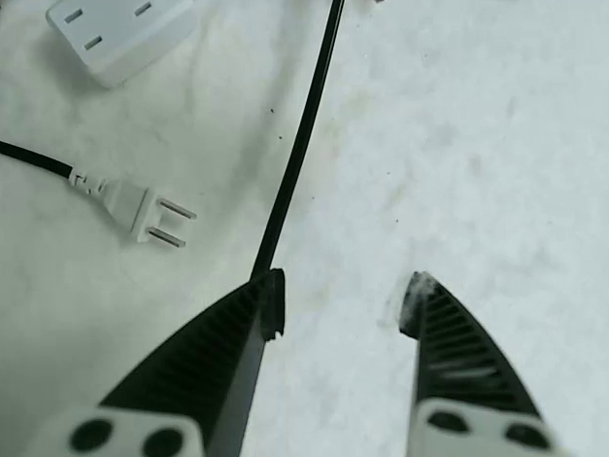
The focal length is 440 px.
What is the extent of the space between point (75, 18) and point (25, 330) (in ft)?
0.413

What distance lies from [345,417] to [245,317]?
0.102 meters

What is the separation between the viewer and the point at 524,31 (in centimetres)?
19.0

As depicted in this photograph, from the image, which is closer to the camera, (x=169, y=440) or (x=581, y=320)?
(x=169, y=440)

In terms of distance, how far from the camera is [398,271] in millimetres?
190

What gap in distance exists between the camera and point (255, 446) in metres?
0.188

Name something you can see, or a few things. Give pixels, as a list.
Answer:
- cord [303,141]

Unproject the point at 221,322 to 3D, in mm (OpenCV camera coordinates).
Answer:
(-20, 23, 109)

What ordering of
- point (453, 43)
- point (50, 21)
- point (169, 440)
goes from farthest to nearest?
1. point (453, 43)
2. point (50, 21)
3. point (169, 440)

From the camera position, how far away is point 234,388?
92 mm

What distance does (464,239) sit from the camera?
190 mm

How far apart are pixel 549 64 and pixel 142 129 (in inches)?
6.93

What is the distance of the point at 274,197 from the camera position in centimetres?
18.7

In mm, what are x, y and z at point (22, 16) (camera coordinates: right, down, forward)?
(-118, -89, 181)

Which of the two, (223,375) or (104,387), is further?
(104,387)

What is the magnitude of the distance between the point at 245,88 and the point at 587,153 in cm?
15.0

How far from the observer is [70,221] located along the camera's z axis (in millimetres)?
184

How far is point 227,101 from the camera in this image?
0.186m
